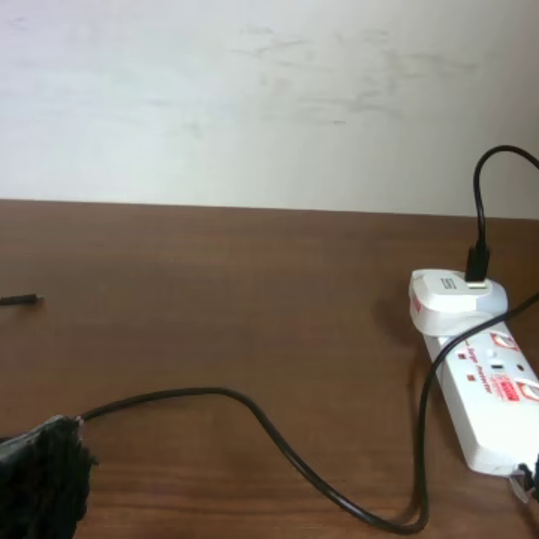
**Question:** Gripper needs to go left or right to reach the white adapter?
**Answer:** Right

**Question:** How far forward of the tool tip is the white adapter, along the tool axis?
**Answer:** 16.3 centimetres

